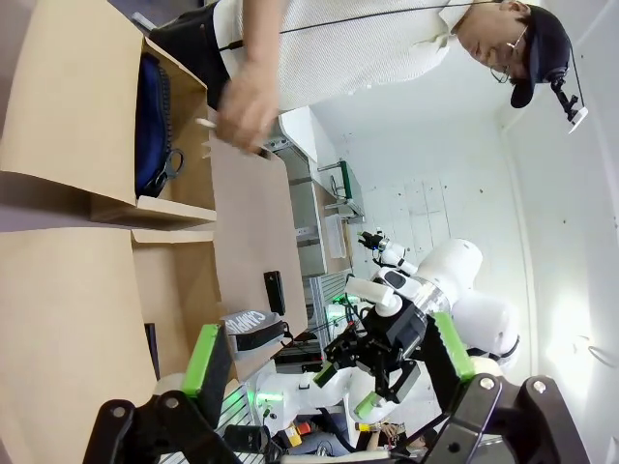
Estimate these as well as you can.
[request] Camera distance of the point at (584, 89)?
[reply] About 158.0 cm.
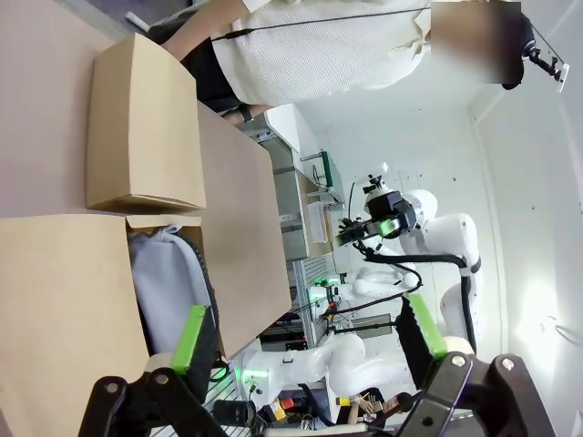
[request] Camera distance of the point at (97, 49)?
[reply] About 40.5 cm.
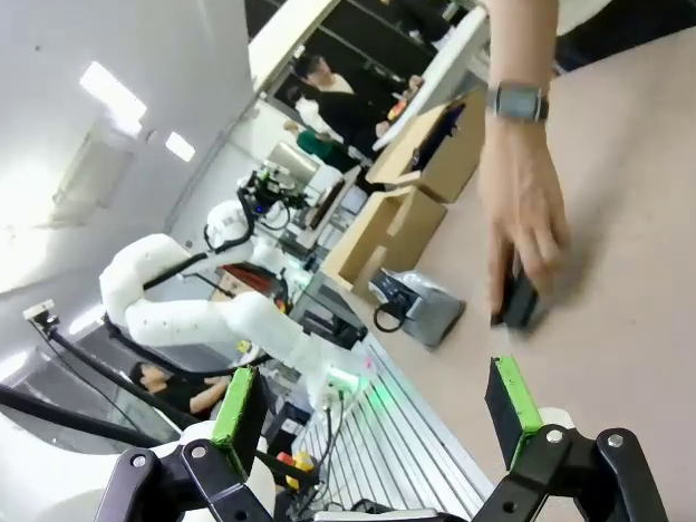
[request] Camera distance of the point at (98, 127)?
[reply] About 243.9 cm.
